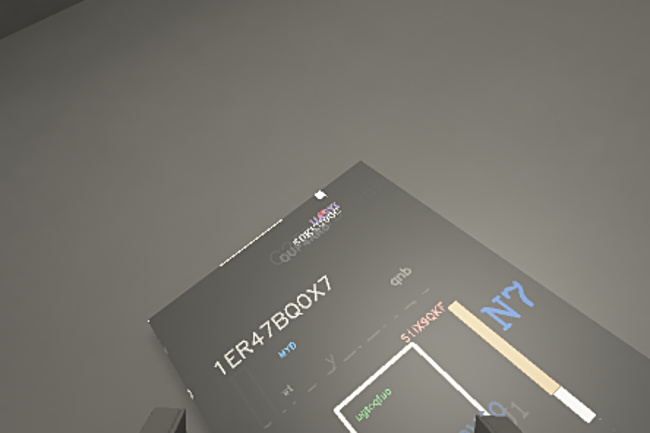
Q1. I need the offset from my fingertips to the surface at column 631, row 294 along my own left/right, up/down and forward/back axes. Give it in millimeters. A rough figure will do.
A1. 127 mm to the right, then 35 mm up, then 39 mm forward

Q2. What's the along-axis gap between the gripper tips and the book near column 400, row 373? Give it in millimeters. A rough figure will do.
A2. approx. 30 mm

Q3. Tell me the horizontal and vertical moves to align the end effector with the book near column 400, row 373. Give it in millimeters. A rough figure will do.
A3. 31 mm to the right, then 5 mm up

Q4. Under 80 mm from my fingertips to the surface at column 472, row 228? Answer yes or no.
A4. no

Q5. What's the forward offset of the surface at column 640, row 69 from the fingertips along the tool axis? Give it in millimeters. A rough figure will do.
A5. approx. 119 mm

Q6. right shift needed to reach the surface at column 640, row 69? Answer yes or no.
A6. yes

